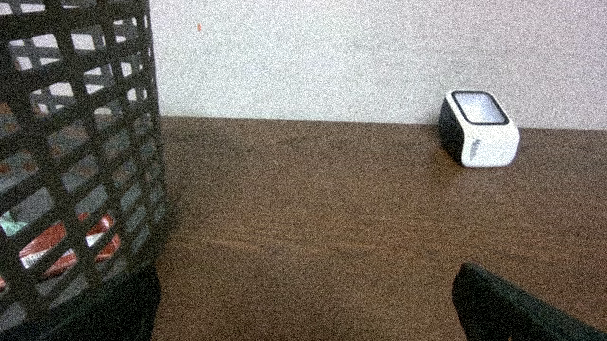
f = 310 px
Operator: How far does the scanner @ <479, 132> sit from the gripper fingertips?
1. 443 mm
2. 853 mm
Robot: 1
